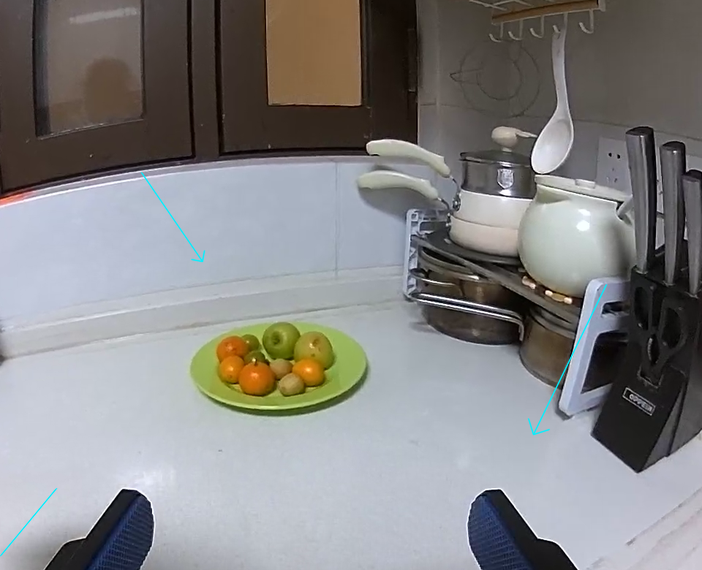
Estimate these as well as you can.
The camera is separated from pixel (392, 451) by 41.7 cm.
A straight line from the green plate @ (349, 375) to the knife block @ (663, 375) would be 35.3 cm long.
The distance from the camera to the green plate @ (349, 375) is 52.1 cm.
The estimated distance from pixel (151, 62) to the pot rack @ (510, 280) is 62.2 cm.
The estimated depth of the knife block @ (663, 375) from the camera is 36.2 cm.
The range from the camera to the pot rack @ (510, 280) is 54.3 cm.
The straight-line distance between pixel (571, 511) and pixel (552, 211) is 31.1 cm.
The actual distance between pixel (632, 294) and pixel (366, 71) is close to 58.4 cm.
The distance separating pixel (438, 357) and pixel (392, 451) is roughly 21.5 cm.
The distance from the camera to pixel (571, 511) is 33.5 cm.
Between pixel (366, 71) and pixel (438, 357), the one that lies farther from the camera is pixel (366, 71).
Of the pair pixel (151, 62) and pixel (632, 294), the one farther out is pixel (151, 62).
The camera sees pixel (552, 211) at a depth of 46.6 cm.
